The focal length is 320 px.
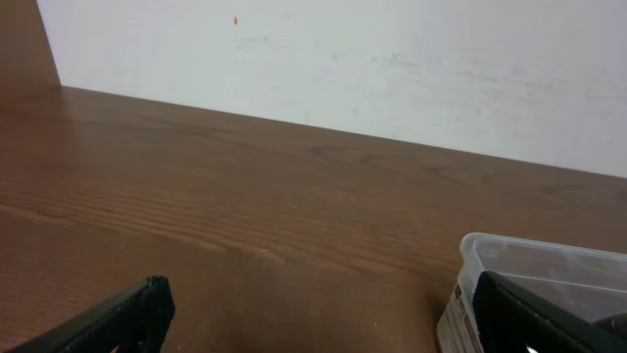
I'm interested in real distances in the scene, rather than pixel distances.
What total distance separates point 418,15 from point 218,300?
1.616 ft

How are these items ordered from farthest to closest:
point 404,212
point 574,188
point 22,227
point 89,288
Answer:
point 574,188 > point 404,212 > point 22,227 > point 89,288

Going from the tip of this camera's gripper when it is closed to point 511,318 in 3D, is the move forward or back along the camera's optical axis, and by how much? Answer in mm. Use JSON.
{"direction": "back", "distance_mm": 19}

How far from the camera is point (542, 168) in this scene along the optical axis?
602 mm

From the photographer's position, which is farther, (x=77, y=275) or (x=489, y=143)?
(x=489, y=143)

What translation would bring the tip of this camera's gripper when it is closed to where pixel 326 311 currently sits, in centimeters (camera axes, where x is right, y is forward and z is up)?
(1.0, 18.5, -8.5)

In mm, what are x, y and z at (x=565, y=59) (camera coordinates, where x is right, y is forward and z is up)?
(406, 511, 191)

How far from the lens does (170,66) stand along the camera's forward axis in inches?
22.92

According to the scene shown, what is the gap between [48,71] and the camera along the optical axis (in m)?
0.596

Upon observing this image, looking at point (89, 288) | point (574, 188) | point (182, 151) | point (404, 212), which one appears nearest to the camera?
point (89, 288)

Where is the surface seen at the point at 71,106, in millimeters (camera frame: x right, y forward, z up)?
(-436, 560, 126)

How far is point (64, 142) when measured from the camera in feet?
1.493

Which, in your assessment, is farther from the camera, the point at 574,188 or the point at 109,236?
the point at 574,188

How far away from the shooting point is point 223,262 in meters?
0.312

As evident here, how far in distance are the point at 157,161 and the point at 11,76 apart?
34.0cm

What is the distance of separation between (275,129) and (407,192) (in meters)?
0.263

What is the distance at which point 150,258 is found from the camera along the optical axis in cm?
30.3

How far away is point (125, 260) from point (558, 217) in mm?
561

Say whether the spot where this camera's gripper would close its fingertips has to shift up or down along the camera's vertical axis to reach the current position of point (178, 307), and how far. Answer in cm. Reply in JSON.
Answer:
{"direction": "down", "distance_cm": 7.5}

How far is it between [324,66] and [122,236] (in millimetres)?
404

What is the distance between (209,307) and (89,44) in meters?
0.572

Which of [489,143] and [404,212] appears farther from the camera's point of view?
[489,143]

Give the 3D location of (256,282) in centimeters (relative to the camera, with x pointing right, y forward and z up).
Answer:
(-5.6, 29.5, -9.8)

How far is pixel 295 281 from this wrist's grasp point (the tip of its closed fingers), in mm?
218

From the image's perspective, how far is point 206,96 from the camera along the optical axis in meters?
0.605

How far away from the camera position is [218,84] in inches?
23.26

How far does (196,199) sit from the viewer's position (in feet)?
1.270
